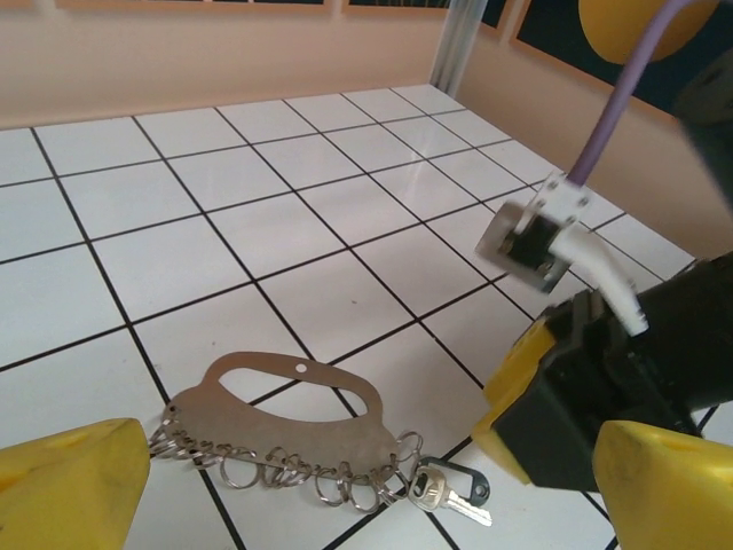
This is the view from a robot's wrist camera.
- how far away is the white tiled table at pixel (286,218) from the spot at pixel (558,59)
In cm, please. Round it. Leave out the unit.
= 51
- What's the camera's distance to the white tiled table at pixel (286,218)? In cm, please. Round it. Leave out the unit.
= 45
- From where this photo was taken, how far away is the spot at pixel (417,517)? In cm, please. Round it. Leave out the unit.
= 27
